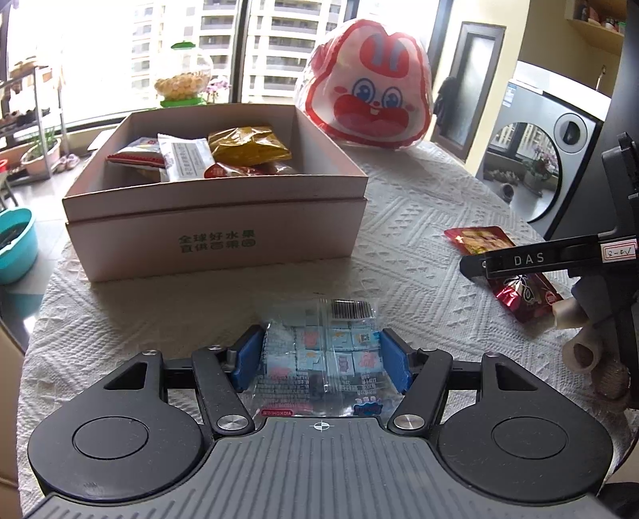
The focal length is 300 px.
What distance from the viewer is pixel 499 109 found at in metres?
1.28

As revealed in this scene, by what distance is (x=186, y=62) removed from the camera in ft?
0.96

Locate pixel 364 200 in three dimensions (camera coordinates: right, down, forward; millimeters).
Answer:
(30, -43, 198)

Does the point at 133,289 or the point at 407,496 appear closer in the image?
the point at 407,496

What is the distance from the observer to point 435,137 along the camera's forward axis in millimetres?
1918

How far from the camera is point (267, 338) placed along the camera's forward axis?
0.14m

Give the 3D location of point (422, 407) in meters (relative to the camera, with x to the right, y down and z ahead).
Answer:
(0.026, 0.036, 0.066)

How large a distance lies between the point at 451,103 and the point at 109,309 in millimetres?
2164

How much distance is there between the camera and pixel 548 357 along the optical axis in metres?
0.18

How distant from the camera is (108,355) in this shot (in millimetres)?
132

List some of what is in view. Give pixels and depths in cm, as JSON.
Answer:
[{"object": "candy jar", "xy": [184, 80], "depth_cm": 30.0}, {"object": "pink cardboard box", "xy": [216, 235], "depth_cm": 17.7}, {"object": "pouch", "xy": [479, 239], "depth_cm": 26.9}, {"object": "washing machine", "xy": [546, 159], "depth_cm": 100.9}]

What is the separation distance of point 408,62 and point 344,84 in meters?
0.11

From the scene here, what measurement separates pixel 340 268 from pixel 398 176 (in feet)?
0.69

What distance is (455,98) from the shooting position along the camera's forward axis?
5.424 ft

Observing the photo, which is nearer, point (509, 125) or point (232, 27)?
point (509, 125)

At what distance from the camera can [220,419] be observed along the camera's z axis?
2.41 inches

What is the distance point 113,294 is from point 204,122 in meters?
0.22

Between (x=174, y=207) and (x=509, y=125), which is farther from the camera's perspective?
(x=509, y=125)
